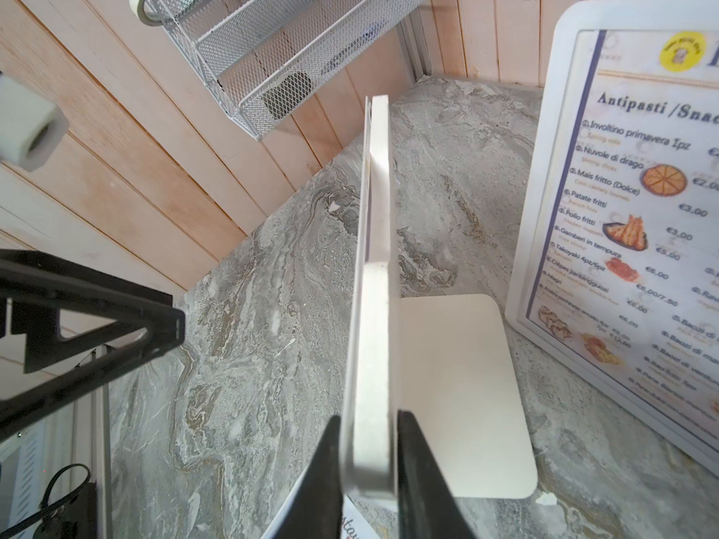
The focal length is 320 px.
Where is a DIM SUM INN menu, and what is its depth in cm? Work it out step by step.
Pixel: (690, 287)
Edge pixels: (686, 31), (686, 438)
Size in the image = 438 - 31 = 407 px
Actual size ≈ 20.9 cm
Depth = focal length · actual size / size in the image = 320 · 20.9 / 407 = 16.4 cm
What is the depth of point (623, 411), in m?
0.224
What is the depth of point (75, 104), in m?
0.386
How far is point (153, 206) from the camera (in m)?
0.475
